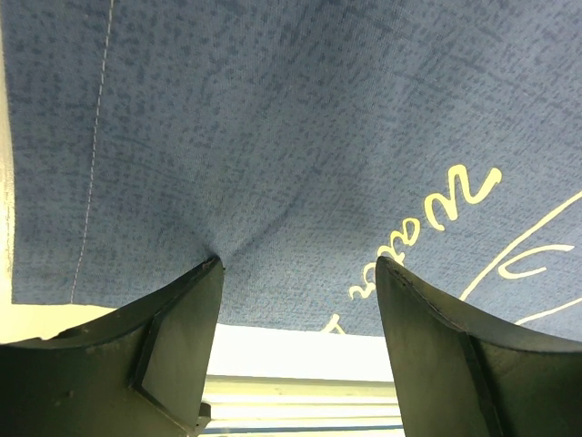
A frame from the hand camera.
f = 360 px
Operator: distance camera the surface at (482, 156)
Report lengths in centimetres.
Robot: 12.9
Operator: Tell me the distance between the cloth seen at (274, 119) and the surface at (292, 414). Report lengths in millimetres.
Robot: 272
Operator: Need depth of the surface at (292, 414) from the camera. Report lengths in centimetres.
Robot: 29.6
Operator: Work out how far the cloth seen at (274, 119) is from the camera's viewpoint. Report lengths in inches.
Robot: 4.1
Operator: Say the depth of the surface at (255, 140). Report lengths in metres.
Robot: 0.108
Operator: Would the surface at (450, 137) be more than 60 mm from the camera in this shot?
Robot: yes
